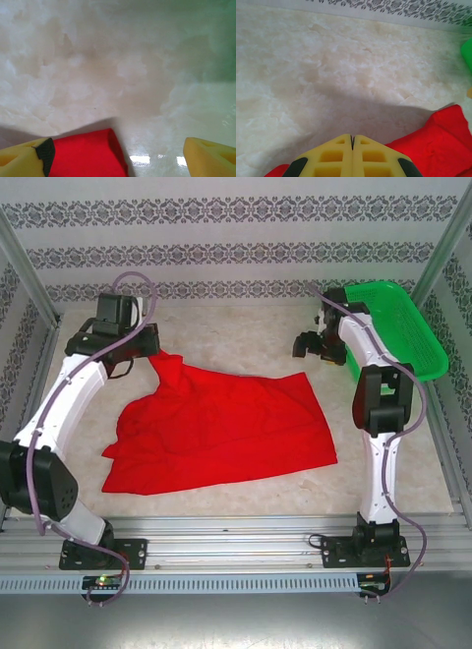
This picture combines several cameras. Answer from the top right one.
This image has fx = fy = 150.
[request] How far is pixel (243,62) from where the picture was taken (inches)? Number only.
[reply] 12.8
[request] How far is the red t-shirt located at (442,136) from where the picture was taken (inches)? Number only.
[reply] 15.2
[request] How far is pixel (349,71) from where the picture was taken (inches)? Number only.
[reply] 15.2
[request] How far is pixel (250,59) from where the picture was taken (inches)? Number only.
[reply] 13.0
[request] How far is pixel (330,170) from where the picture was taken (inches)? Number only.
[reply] 2.4
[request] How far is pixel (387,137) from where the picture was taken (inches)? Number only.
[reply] 14.0
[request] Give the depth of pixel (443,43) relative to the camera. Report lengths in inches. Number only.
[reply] 20.4
